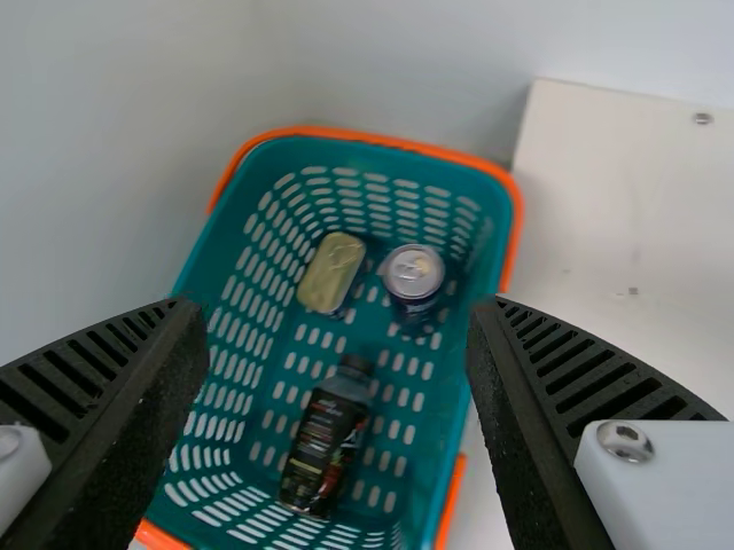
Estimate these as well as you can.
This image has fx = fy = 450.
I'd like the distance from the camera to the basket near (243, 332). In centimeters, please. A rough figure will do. Close to 48 centimeters.
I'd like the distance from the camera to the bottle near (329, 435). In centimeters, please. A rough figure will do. Close to 45 centimeters.
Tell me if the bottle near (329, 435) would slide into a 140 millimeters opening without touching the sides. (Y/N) Y
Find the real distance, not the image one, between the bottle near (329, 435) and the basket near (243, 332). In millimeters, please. Just about 140 millimeters.
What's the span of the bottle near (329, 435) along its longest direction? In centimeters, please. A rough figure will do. around 16 centimeters
